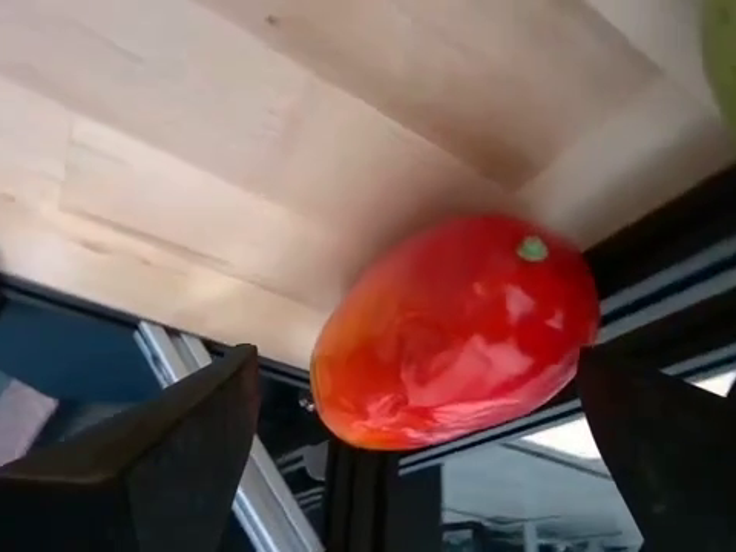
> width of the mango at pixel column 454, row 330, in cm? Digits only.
5.6
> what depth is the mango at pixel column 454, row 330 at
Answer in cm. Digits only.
12.4
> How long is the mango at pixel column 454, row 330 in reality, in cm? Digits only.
8.6
